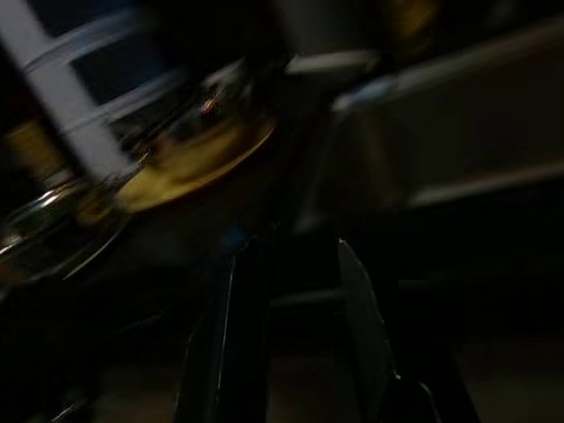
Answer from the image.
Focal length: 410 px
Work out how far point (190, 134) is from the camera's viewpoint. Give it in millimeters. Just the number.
419
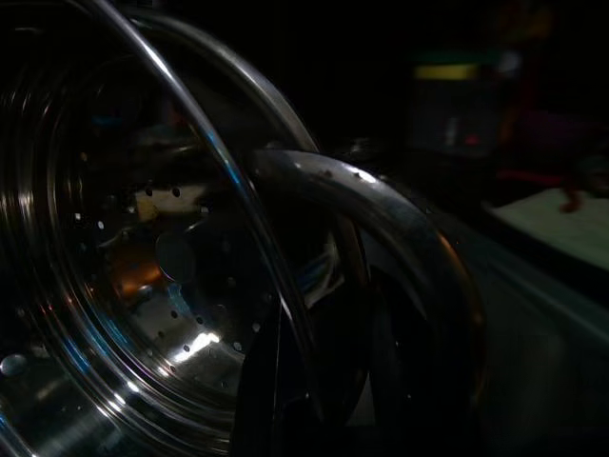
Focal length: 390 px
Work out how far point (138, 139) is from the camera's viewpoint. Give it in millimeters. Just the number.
142
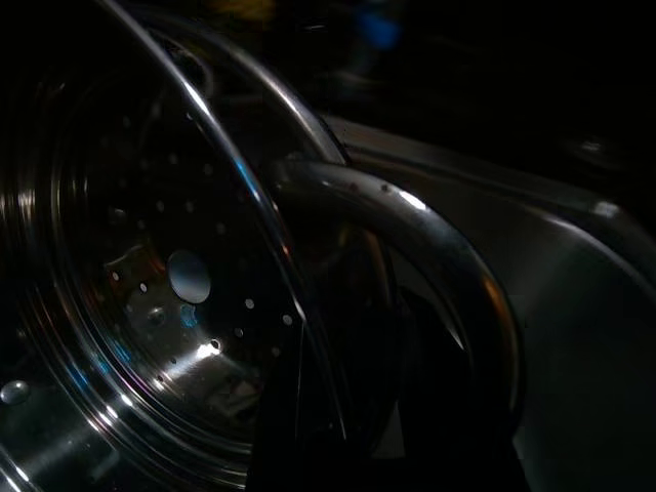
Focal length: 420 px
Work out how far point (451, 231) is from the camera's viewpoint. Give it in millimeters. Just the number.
68
